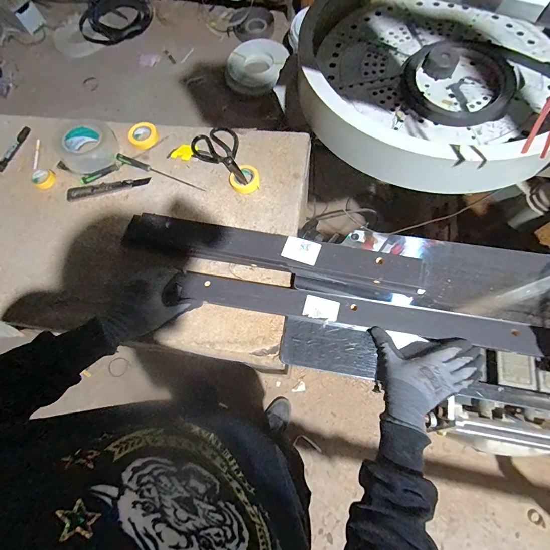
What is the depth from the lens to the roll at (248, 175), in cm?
66.9
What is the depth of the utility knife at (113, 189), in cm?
69.6
